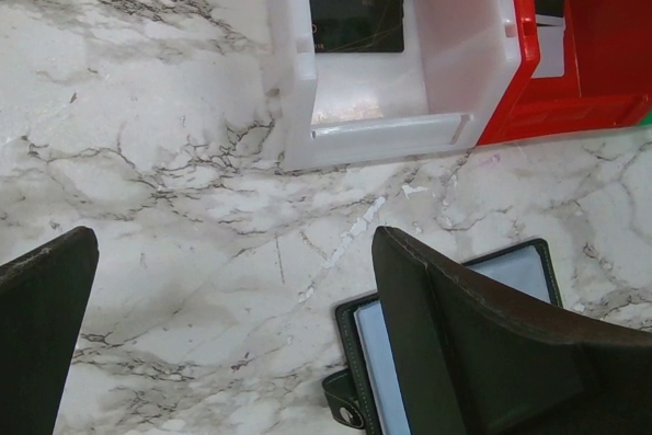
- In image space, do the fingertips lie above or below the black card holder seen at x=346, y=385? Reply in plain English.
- The fingertips appear above the black card holder seen at x=346, y=385 in the image.
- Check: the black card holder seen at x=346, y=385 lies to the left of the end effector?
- Nope.
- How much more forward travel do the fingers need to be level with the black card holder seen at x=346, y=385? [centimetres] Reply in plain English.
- Measured along the approach axis, the fingertips are short of the black card holder seen at x=346, y=385 by 0.9 cm.
